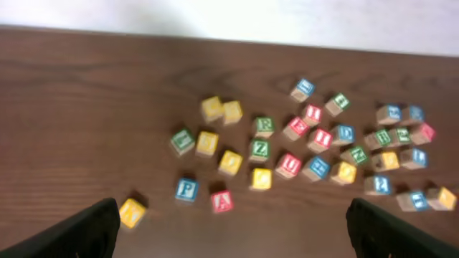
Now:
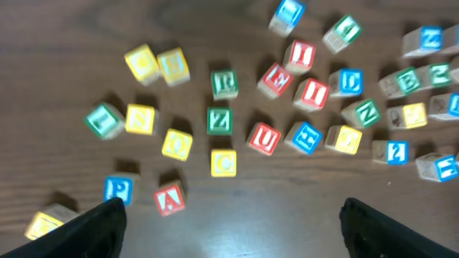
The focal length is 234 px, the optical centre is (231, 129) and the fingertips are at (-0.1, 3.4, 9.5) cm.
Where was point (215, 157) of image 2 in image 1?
[257, 173]
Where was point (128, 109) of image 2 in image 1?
[200, 134]
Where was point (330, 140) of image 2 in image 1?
[334, 173]
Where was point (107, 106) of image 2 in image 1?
[187, 131]
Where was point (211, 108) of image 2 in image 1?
[255, 140]
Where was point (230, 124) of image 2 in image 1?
[267, 151]
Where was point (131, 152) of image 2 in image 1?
[195, 166]
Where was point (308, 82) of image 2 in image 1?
[318, 130]
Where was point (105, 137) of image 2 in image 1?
[181, 151]
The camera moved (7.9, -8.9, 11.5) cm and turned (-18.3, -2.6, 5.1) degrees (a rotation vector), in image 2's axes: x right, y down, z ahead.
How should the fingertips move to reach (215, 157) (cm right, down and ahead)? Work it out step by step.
In image 1: (257, 173)
Lens distortion: small
Corrected for the turn = (257, 173) rotated by (18.3, 2.6, -5.1) degrees = (268, 95)
Parallax in y = 95 - 157 = -62 px
Pixels from centre = 95 - 129 = -34 px
Depth = (focal length * move down - pixels from centre * move ahead) / parallax = (234 * (-8.9) - (-34) * 11.5) / (-62) = (-2082.6 - (-391)) / (-62) = -1691.6 / (-62) = 27.3 cm
Right of the camera = (x - centre x) * depth / focal length = (215 - 231) * 27.3 / 234 = -1.9 cm
Down from the camera = (y - centre y) * depth / focal length = (157 - 129) * 27.3 / 234 = 3.3 cm
Offset = (right, down, depth) - fingertips = (-1.9, 3.3, 27.3) - (-0.1, 3.4, 9.5) = (-1.8, -0.1, 17.8) cm
If I closed now, would that point be between the fingertips? no
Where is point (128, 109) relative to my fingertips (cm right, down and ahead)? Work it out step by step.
In image 1: (200, 134)
Lens distortion: small
Corrected for the turn = (200, 134) rotated by (18.3, 2.6, -5.1) degrees = (207, 60)
Parallax in x = 207 - 128 = 79 px
Pixels from centre = 207 - 231 = -24 px
Depth = (focal length * move right - pixels from centre * move ahead) / parallax = (234 * 7.9 - (-24) * 11.5) / 79 = (1848.6 - (-276)) / 79 = 2124.6 / 79 = 26.9 cm
Right of the camera = (x - centre x) * depth / focal length = (128 - 231) * 26.9 / 234 = -11.8 cm
Down from the camera = (y - centre y) * depth / focal length = (109 - 129) * 26.9 / 234 = -2.3 cm
Offset = (right, down, depth) - fingertips = (-11.8, -2.3, 26.9) - (-0.1, 3.4, 9.5) = (-11.7, -5.7, 17.4) cm
If I closed now, would that point be between the fingertips? no
